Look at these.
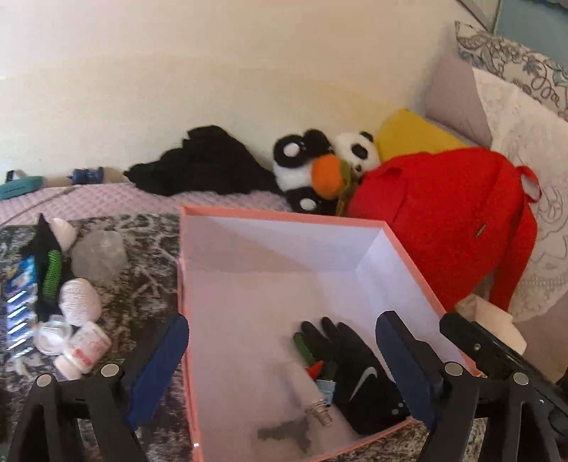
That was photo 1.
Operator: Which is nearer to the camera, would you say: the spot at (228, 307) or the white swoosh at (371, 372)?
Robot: The white swoosh at (371, 372)
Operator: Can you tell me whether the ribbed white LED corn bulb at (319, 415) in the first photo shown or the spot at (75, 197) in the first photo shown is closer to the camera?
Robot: The ribbed white LED corn bulb at (319, 415) in the first photo shown
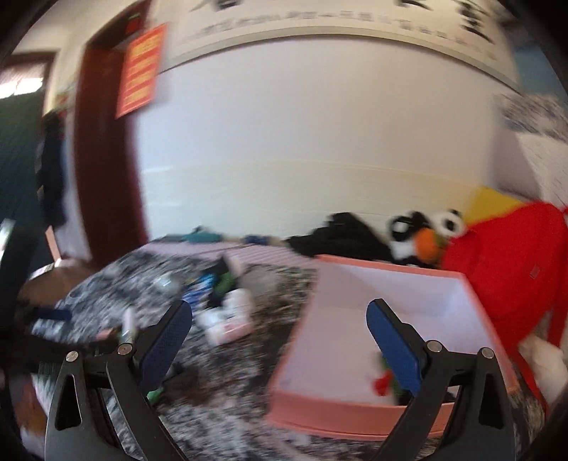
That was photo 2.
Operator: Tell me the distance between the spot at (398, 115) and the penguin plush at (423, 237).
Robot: 17.6 in
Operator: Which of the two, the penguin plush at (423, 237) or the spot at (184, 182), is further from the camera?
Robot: The spot at (184, 182)
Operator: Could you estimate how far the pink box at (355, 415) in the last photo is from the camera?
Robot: 6.8 in
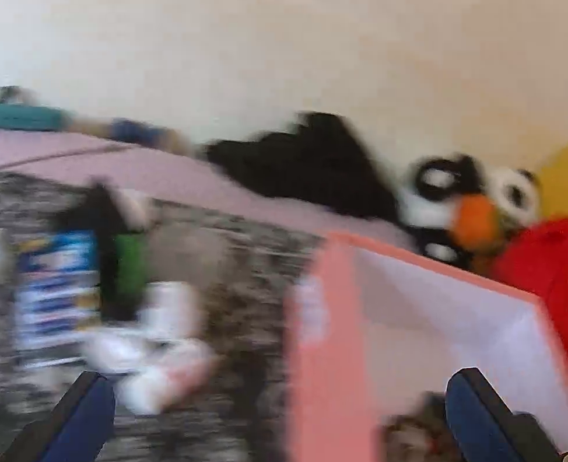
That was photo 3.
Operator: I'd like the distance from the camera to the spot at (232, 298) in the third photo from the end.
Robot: 15.0 in
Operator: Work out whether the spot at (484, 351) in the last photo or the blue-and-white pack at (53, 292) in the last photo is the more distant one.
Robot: The spot at (484, 351) in the last photo
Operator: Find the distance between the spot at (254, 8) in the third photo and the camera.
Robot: 24.9 in
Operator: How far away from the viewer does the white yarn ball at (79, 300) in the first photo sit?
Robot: 9.1 in
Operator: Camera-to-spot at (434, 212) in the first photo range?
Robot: 17.4 in
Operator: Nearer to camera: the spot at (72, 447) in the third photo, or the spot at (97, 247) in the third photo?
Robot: The spot at (72, 447) in the third photo
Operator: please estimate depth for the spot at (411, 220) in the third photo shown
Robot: 30.6 in
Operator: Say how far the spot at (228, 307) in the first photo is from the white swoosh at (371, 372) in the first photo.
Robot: 9.2 in
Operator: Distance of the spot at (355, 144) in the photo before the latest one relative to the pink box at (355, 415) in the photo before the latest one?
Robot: 30.0 in
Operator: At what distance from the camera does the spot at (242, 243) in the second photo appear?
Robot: 33.6 in
